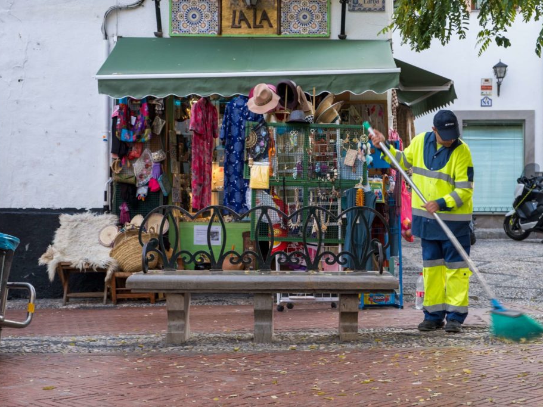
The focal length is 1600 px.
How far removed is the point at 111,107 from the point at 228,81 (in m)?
2.39

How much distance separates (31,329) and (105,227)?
152 inches

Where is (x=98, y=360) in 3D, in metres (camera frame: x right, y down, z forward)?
(-1.34, 1.21, 12.35)

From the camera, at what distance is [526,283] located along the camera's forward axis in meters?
21.6

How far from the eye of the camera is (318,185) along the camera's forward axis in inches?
704

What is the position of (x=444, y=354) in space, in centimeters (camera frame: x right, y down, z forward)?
(137, 119, 1267)

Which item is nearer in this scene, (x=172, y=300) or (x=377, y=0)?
(x=172, y=300)

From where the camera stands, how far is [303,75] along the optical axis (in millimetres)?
17842

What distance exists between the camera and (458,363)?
12.0 meters

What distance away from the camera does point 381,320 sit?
1618 cm

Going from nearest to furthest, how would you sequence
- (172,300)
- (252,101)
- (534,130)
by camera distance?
(172,300)
(252,101)
(534,130)

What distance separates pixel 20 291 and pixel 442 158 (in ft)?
23.8

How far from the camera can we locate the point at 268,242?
1900 cm

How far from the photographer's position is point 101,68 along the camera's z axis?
59.8ft

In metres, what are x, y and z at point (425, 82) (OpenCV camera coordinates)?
(2.30, -1.80, 23.83)

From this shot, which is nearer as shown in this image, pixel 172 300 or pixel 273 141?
pixel 172 300

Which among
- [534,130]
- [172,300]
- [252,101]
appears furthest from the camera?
[534,130]

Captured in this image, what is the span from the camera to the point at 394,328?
49.5ft

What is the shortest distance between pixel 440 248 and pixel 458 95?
82.4 feet

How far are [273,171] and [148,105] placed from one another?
2.32 metres

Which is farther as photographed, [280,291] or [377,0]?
[377,0]

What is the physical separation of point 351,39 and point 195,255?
20.3 feet

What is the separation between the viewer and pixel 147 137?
19336mm
